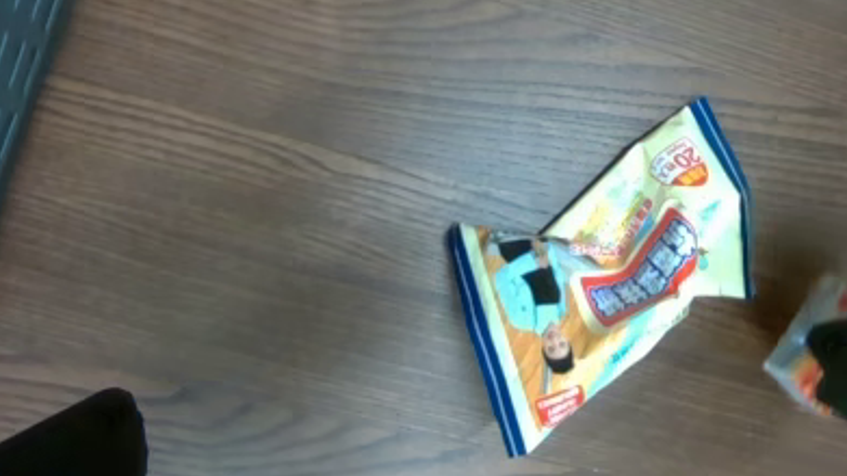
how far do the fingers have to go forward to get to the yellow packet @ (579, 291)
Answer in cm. About 27.8 centimetres.
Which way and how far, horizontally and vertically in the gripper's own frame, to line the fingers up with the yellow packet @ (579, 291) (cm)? Right: 4.5 centimetres, down: 17.0 centimetres.
